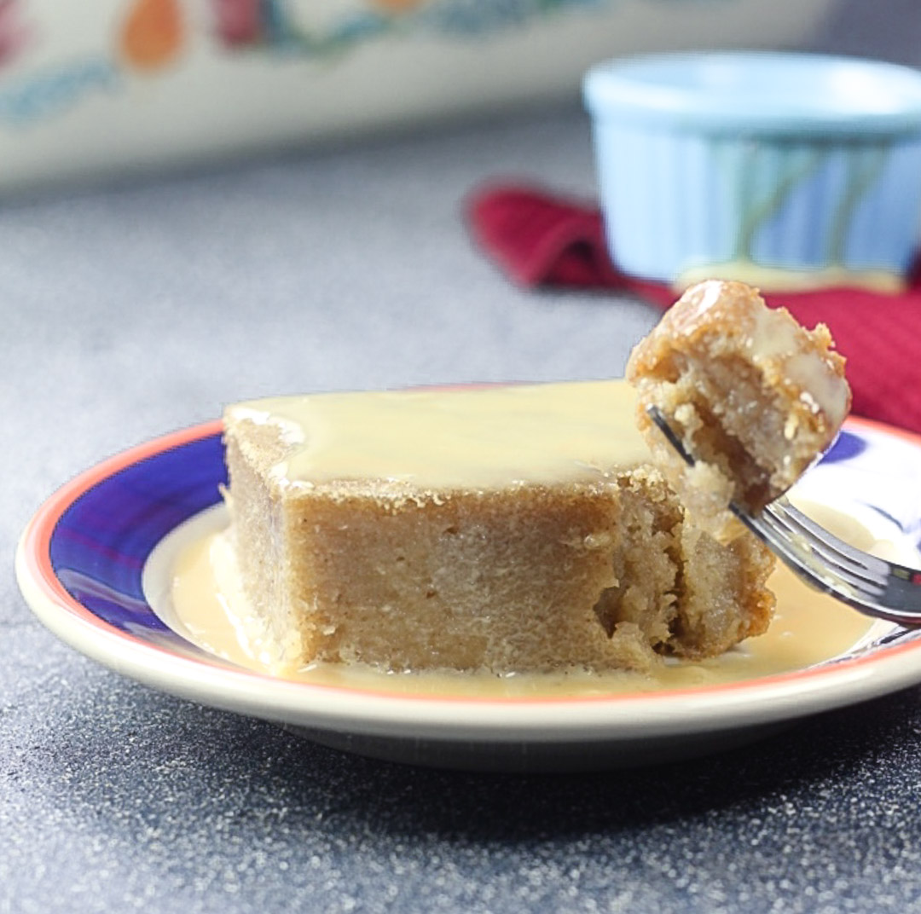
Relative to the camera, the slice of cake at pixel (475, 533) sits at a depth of 39.9 cm.
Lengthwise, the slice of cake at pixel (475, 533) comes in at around 9.0 cm.
